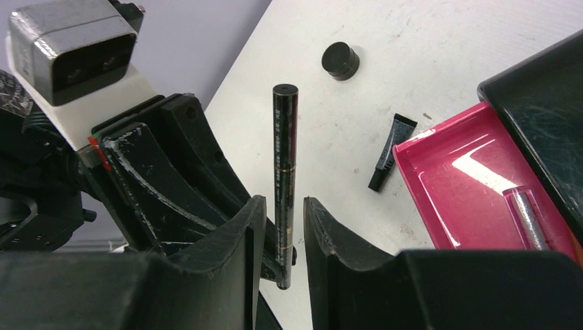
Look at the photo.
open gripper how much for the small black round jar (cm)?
5.4 cm
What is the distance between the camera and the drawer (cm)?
20.1 cm
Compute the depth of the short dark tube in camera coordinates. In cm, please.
36.3 cm
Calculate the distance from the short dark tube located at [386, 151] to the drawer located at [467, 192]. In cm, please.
16.6 cm
